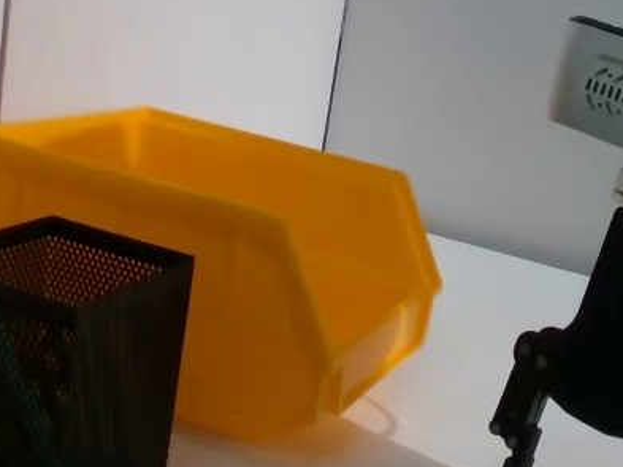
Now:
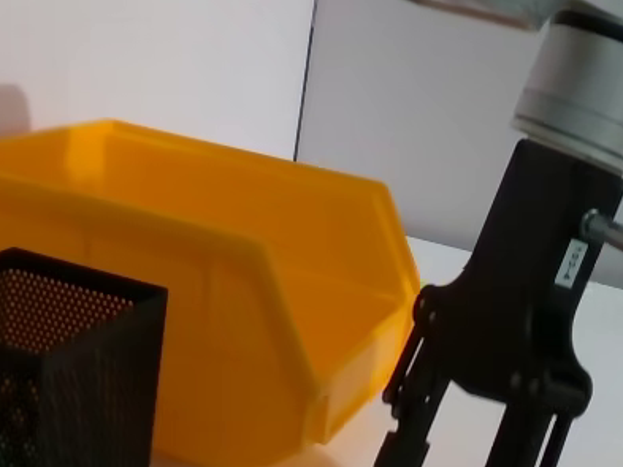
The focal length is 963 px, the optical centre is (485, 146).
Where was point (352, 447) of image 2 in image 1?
[364, 419]
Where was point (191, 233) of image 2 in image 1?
[217, 208]
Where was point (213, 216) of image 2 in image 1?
[240, 200]
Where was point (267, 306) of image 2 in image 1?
[287, 279]
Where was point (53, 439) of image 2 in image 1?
[83, 387]
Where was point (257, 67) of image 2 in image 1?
[288, 63]
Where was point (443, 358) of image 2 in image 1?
moved
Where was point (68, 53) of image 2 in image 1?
[109, 41]
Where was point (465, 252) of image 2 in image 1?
[484, 249]
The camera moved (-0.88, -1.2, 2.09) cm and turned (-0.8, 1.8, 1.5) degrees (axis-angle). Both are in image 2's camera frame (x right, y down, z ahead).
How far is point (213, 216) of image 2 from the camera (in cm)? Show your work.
Same point in image 1: (240, 200)
Lens distortion: small
Without the rotation = (240, 200) rotated by (0.8, -1.8, -1.5) degrees = (209, 194)
Shift in y = 194 - 216 = -22 px
Pixels from centre = 194 - 146 = 48 px
Depth = (focal length · move down - pixels from centre · move ahead) / shift = (963 · (-1.2) - 48 · 2.09) / (-22) = (-1155.6 - 100.32) / (-22) = -1255.92 / (-22) = 57.1 cm
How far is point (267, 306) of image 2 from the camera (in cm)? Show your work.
Same point in image 1: (287, 279)
Lens distortion: small
Without the rotation = (287, 279) rotated by (0.8, -1.8, -1.5) degrees = (259, 272)
Shift in y = 272 - 306 = -34 px
Pixels from centre = 272 - 146 = 126 px
Depth = (focal length · move down - pixels from centre · move ahead) / shift = (963 · (-1.2) - 126 · 2.09) / (-34) = (-1155.6 - 263.34) / (-34) = -1418.94 / (-34) = 41.7 cm
